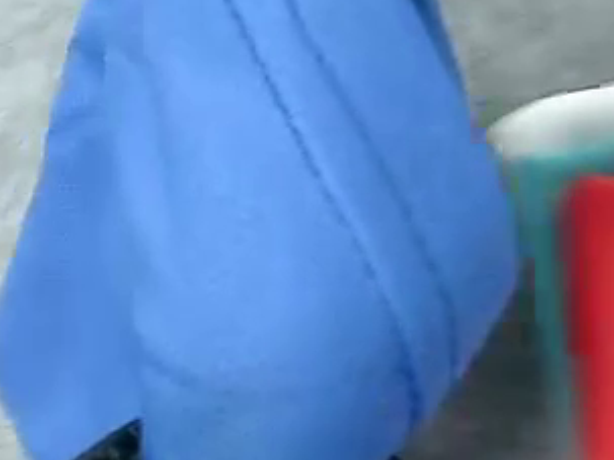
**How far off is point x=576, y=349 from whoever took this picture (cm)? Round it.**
21cm

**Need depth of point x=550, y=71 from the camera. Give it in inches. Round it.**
9in

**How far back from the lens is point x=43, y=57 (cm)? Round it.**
27cm

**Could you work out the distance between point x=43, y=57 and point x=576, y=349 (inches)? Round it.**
7in

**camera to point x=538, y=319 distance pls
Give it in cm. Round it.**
23cm

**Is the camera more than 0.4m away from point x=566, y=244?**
No

